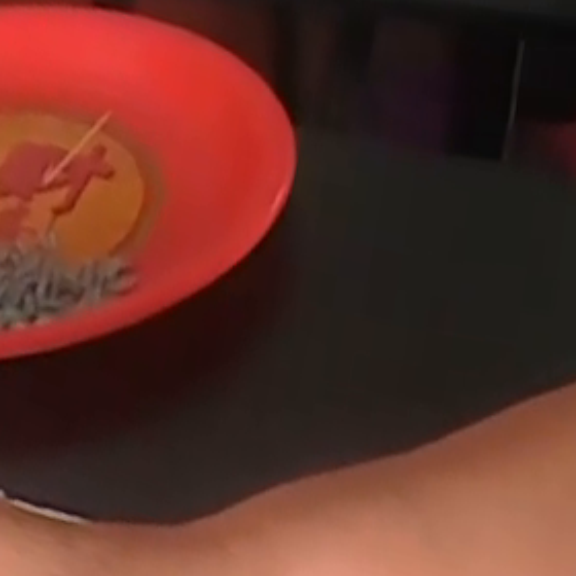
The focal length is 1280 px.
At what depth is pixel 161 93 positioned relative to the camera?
53.3 centimetres

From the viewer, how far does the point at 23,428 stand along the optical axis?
41.4 centimetres

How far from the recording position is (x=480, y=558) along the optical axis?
272 millimetres

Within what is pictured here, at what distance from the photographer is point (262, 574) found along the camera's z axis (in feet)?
0.773

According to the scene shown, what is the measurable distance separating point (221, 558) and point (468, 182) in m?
0.314

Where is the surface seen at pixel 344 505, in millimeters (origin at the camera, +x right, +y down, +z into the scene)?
(11, 42, 260)

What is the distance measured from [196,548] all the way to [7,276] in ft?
0.779

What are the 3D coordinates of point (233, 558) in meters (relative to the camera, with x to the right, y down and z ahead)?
(-0.010, 0.048, 0.237)

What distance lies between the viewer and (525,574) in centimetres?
28.0

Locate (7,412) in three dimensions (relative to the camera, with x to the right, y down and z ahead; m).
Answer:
(-0.090, 0.040, 0.410)

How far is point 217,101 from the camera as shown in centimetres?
50.8

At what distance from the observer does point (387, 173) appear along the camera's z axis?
0.516 meters

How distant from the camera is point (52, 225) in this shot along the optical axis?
0.481m

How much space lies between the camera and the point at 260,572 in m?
0.236
